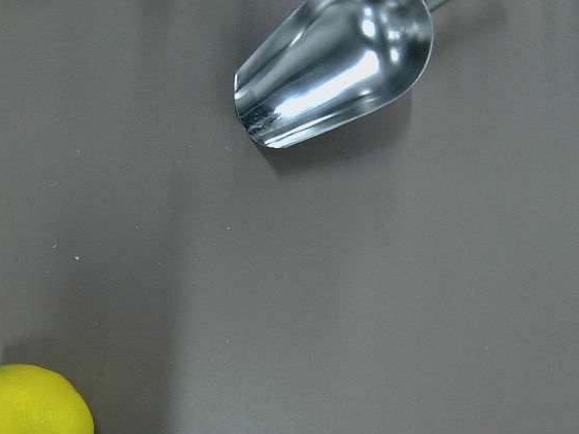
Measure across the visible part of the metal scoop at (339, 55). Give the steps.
True size ≈ 14.8 cm
Opposite edges: (235, 100), (430, 17)
Apparent size = √((430 − 235)² + (100 − 17)²) = 212 px
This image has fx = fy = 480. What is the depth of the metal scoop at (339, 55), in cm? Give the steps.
Depth = focal length × true size ÷ apparent size = 480 × 14.8 ÷ 212 = 33.5 cm
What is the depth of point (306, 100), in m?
0.350
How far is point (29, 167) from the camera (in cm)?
36.9
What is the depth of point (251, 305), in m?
0.366
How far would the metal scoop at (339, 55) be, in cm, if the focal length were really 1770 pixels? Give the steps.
Depth = focal length × true size ÷ apparent size = 1770 × 14.8 ÷ 212 = 123.6 cm
